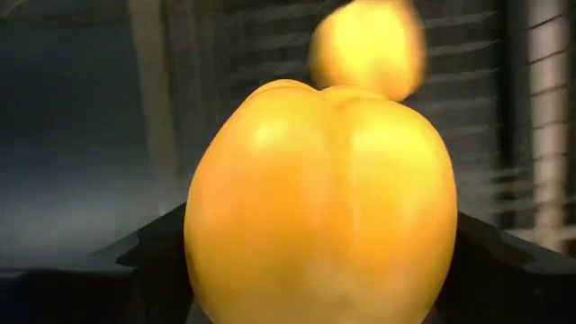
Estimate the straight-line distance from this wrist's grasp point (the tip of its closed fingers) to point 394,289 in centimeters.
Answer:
4.6

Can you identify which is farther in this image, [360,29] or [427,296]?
[360,29]

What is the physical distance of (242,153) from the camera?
0.07 metres

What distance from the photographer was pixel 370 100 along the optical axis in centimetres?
7.8

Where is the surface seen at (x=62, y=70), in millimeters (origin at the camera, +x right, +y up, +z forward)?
(-242, 98, 309)

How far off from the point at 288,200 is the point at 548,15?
1.092 ft

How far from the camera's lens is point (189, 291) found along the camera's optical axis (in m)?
0.08

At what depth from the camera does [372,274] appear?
6.6 cm

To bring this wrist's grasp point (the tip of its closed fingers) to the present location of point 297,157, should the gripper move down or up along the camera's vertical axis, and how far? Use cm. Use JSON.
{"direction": "up", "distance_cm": 2.0}

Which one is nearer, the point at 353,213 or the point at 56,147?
the point at 353,213

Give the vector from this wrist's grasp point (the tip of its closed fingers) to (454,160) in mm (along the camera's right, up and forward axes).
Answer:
(148, 20, 173)

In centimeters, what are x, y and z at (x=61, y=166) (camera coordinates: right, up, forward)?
(-24.7, -0.4, 31.4)

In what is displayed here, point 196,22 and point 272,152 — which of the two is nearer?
point 272,152

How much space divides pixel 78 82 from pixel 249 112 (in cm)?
32.9

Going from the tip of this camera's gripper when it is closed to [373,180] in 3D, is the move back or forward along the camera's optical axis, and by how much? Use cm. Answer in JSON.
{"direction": "back", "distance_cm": 4.2}

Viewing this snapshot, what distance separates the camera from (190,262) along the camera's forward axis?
7.5 centimetres

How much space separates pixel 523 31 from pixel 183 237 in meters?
0.34

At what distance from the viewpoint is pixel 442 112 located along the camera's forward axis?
28.2 cm

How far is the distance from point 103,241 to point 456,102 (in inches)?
15.37

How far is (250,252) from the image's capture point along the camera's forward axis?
6.6 centimetres

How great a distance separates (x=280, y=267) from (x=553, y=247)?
0.33 m

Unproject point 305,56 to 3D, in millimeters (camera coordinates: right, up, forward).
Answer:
(15, 105, 290)

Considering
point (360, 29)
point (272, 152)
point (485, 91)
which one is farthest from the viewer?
point (485, 91)

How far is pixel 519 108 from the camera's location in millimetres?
269

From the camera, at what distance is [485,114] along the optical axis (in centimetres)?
27.9

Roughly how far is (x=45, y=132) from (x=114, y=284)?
353mm

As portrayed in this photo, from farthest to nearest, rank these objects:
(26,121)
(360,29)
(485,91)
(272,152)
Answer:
(26,121) > (485,91) > (360,29) > (272,152)
